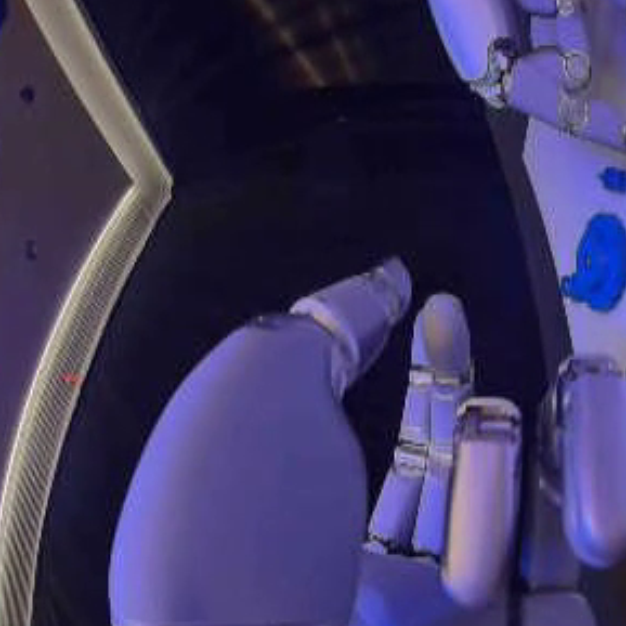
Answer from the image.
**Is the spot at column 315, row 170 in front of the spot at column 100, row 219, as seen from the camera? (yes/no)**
yes

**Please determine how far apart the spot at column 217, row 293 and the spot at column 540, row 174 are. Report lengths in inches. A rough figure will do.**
41

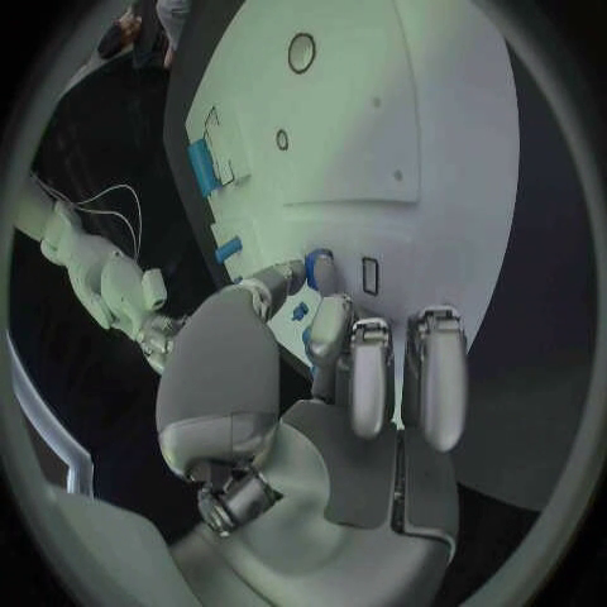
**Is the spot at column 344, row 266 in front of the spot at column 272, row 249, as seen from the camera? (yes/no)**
yes

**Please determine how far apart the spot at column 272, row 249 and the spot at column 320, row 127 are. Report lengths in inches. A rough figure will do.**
5

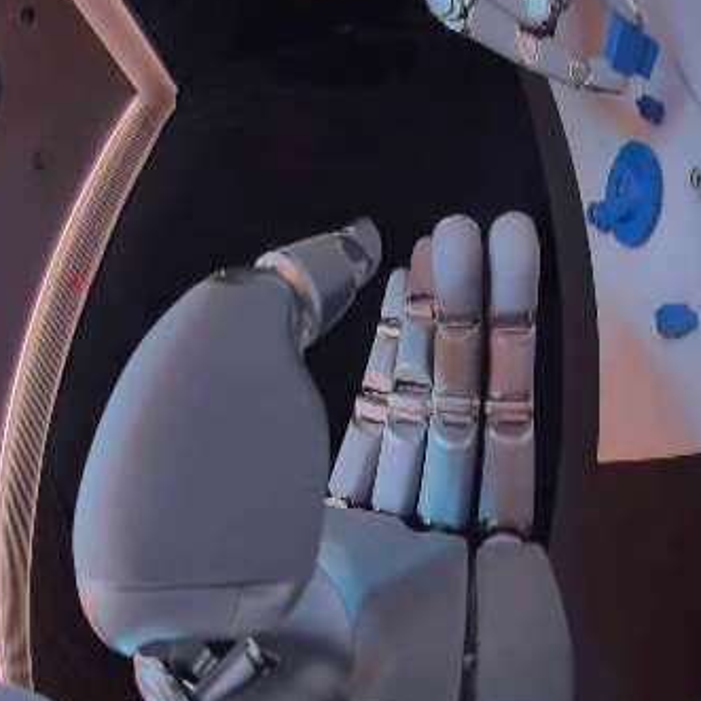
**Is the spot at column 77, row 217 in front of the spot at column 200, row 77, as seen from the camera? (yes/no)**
yes

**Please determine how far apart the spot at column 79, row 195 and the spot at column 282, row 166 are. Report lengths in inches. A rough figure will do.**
43

